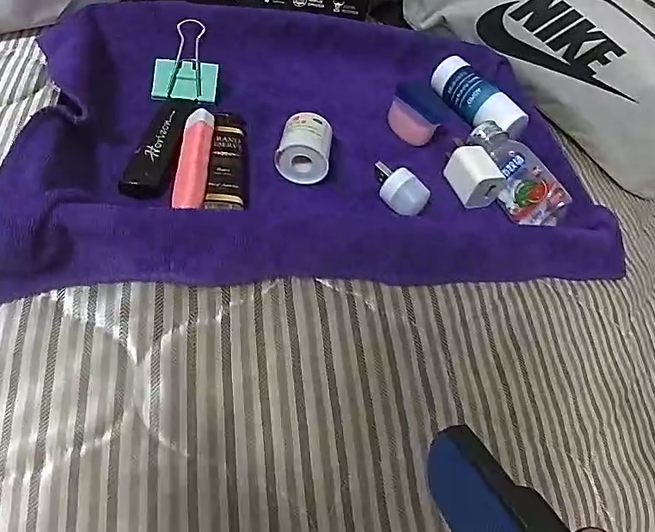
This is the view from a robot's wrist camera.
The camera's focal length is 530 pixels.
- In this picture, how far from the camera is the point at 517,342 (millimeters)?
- about 280 mm
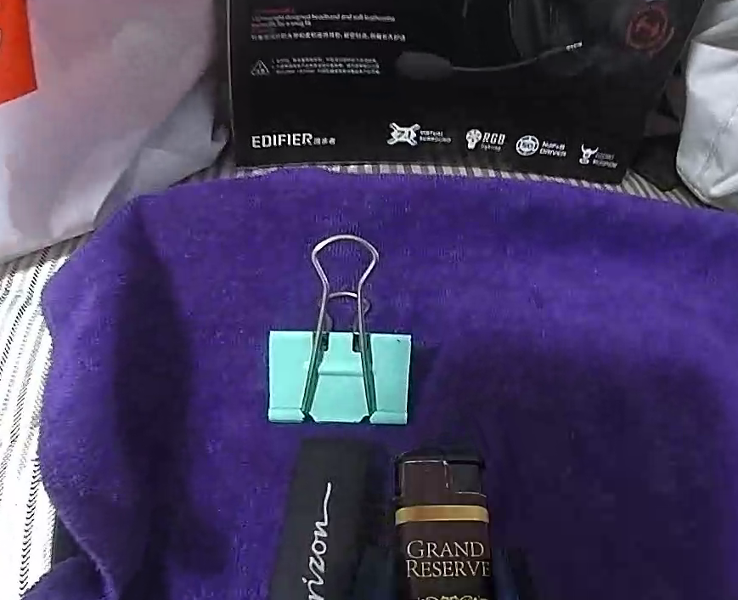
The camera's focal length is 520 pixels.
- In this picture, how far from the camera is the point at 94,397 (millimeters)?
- about 121 mm
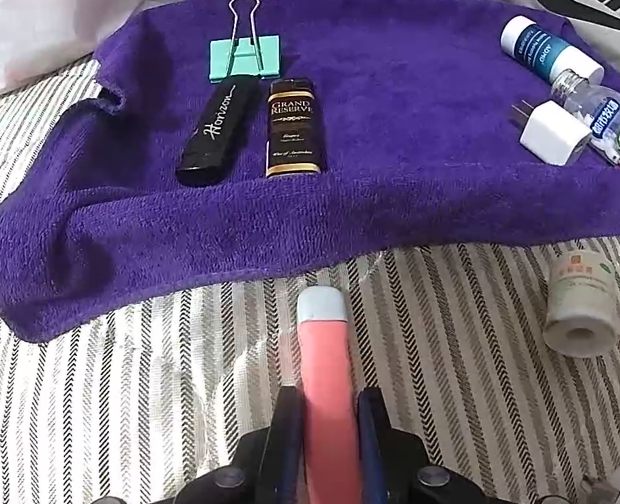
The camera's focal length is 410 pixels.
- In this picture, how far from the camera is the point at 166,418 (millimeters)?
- about 120 mm
